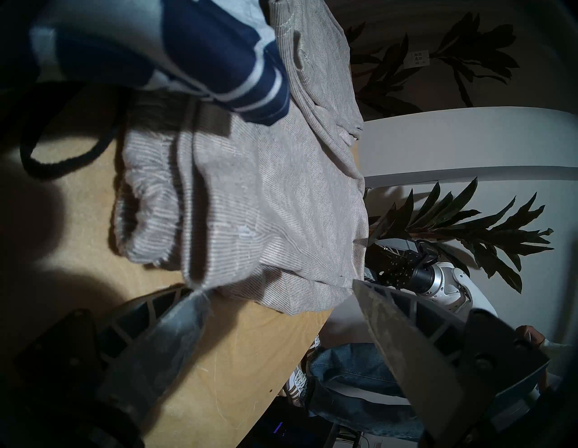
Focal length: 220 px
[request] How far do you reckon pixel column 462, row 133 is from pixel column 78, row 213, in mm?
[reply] 922 millimeters
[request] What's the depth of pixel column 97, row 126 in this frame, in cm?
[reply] 6.7 centimeters
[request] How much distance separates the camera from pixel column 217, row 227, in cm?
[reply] 6.6 centimeters
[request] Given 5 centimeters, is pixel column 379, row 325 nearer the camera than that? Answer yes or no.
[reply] no
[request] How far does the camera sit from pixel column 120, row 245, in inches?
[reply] 2.6 inches
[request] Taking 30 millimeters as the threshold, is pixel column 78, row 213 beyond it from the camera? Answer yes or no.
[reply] yes
